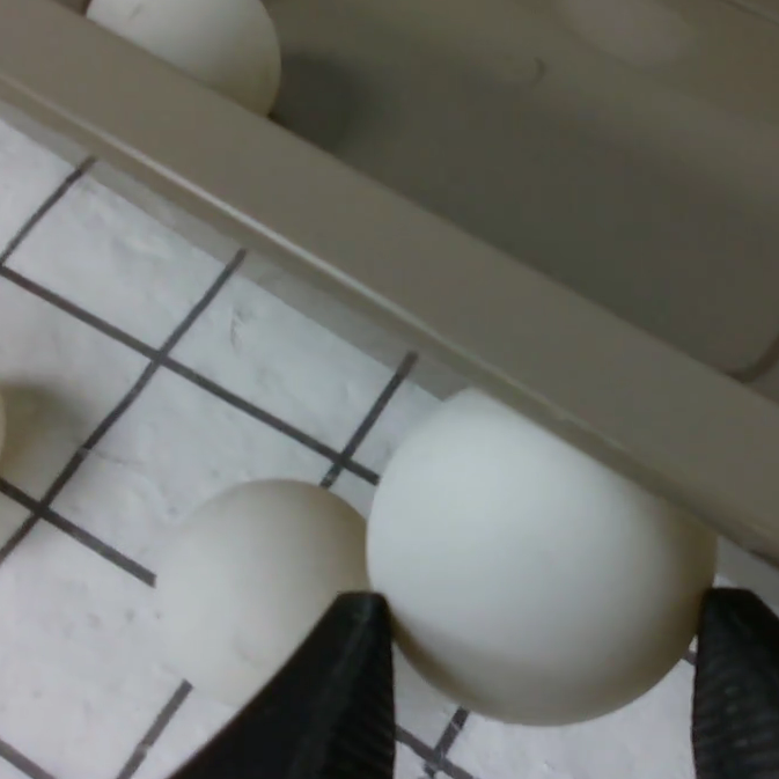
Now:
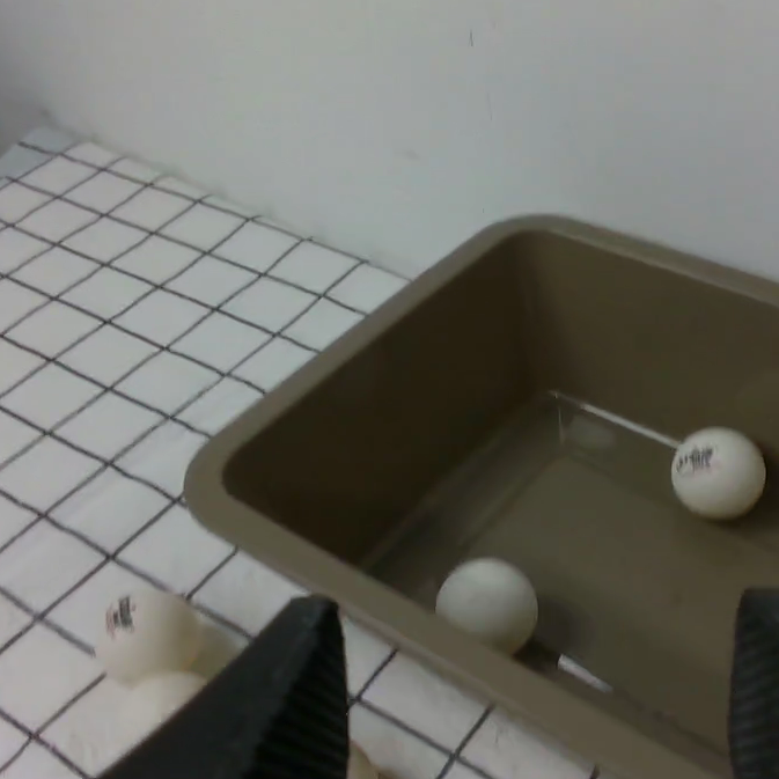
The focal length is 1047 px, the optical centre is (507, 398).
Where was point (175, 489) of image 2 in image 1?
out of view
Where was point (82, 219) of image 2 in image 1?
out of view
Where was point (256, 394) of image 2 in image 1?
out of view
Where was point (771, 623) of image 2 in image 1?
on the gripper
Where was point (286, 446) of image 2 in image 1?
out of view
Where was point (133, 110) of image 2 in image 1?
out of view
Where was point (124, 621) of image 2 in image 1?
out of view
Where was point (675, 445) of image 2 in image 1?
out of view
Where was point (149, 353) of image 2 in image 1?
out of view
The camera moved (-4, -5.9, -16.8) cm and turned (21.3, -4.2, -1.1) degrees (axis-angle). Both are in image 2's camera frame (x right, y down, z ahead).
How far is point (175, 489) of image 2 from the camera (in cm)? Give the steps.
In image 1: out of view, so can't triangulate
Depth by eye ≈ 50.5 cm
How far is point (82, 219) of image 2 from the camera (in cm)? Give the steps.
In image 1: out of view, so can't triangulate
Depth by eye ≈ 70.2 cm
